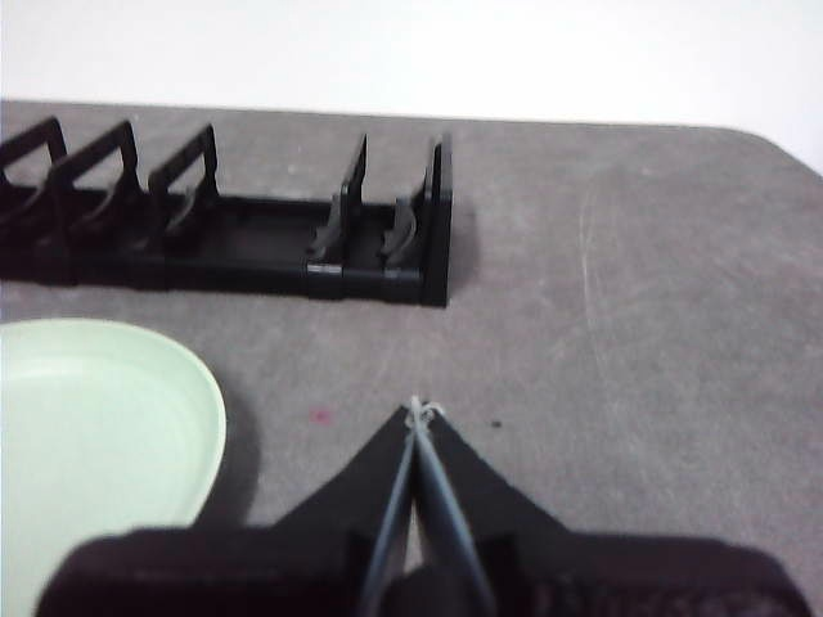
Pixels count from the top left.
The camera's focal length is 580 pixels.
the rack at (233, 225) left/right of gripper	Left
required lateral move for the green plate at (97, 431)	Left
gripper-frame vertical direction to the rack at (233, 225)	Down
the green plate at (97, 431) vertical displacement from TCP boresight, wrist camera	0.084 m down
